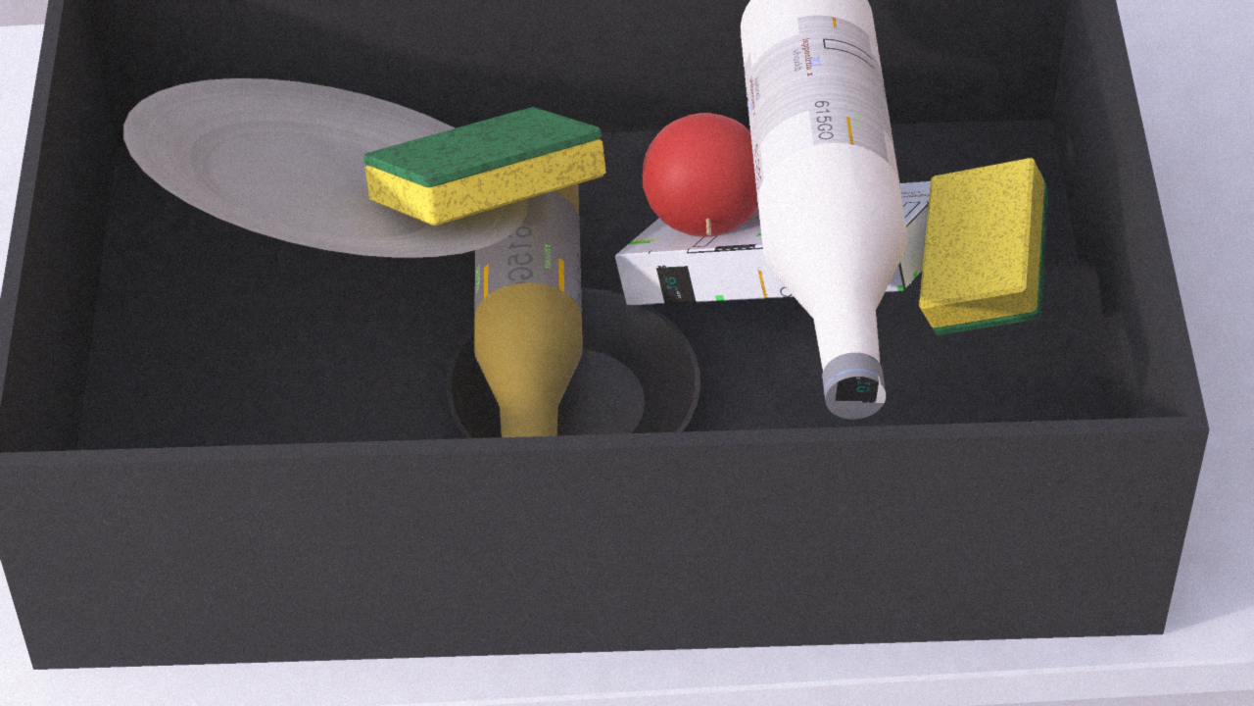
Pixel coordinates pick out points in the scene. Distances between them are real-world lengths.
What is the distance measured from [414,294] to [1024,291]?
1.235 feet

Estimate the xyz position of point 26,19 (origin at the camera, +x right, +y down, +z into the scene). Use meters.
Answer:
(-0.598, -0.332, 2.777)

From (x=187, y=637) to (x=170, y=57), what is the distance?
396 millimetres

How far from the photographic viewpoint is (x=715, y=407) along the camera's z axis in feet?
5.20

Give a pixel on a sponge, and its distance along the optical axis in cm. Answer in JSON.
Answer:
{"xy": [985, 247], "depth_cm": 150.3}

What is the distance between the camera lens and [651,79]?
170.3 cm

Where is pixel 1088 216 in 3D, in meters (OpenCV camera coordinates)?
(0.268, -0.079, 1.618)

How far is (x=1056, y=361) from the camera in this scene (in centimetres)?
160.6

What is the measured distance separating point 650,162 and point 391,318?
0.629 feet

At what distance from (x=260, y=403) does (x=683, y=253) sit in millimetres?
257

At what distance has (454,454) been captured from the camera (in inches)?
53.21

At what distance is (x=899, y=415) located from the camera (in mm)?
1581

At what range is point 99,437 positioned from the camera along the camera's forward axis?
1.58 m

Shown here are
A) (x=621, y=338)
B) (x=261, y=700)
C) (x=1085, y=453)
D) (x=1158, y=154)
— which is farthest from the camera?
(x=1158, y=154)

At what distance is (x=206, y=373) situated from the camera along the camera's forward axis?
1.61 m

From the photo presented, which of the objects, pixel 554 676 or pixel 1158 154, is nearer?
pixel 554 676

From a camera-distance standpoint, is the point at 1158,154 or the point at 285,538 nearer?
the point at 285,538

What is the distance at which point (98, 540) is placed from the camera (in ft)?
4.57

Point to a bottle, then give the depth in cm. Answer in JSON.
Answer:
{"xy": [531, 314], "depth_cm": 152.5}
